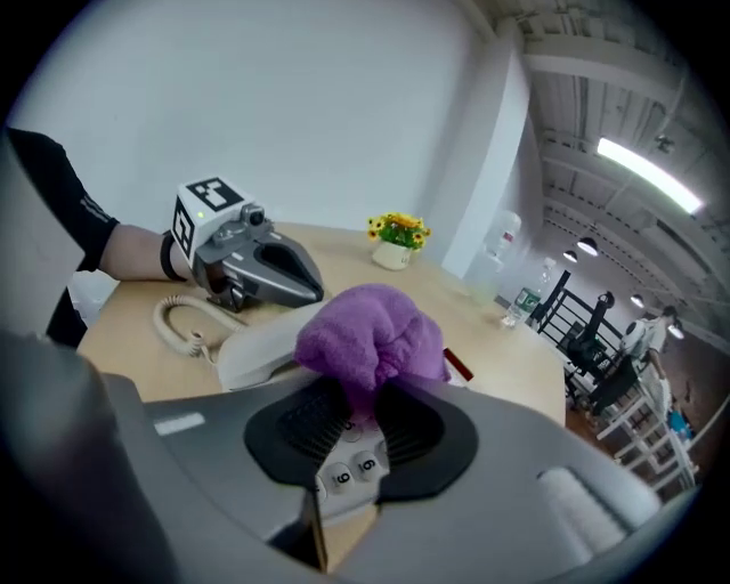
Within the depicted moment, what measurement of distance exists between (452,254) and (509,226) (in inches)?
33.38

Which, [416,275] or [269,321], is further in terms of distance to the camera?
[416,275]

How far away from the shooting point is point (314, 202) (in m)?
0.73

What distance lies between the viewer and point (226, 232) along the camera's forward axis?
0.477 feet

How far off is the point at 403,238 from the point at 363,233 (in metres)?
0.43

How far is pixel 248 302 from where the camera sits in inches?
9.01

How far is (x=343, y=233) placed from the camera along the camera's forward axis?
0.78m

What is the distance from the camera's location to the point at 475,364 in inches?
10.52

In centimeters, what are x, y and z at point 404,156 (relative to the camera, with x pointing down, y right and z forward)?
(-74.5, 21.1, 81.9)

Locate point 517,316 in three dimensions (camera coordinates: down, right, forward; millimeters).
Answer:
(84, 452, 417)

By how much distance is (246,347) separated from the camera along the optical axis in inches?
4.66

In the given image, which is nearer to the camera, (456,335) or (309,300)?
(309,300)

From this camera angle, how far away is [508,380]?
0.24m

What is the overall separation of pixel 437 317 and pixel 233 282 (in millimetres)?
383

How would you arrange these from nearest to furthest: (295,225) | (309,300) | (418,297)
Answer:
(309,300)
(418,297)
(295,225)

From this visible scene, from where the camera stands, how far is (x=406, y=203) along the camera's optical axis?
3.312 feet

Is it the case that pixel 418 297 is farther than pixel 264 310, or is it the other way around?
pixel 418 297

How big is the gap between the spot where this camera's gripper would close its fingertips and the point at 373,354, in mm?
30

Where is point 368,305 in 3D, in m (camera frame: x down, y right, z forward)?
(0.009, 0.001, 0.091)

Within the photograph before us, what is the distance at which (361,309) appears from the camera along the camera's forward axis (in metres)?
0.09

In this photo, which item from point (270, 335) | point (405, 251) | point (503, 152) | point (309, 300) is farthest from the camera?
point (503, 152)

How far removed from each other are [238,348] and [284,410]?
0.325ft

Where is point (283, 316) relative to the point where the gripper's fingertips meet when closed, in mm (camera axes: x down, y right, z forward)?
(-28, -67, 37)

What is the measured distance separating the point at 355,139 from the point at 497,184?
3.588ft

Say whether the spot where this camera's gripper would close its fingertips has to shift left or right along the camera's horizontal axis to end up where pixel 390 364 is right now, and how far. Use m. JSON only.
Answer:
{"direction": "right", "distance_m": 0.020}

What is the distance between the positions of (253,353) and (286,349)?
0.03 m

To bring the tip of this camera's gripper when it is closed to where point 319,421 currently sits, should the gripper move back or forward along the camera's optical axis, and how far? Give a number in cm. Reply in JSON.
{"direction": "back", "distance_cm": 3.7}
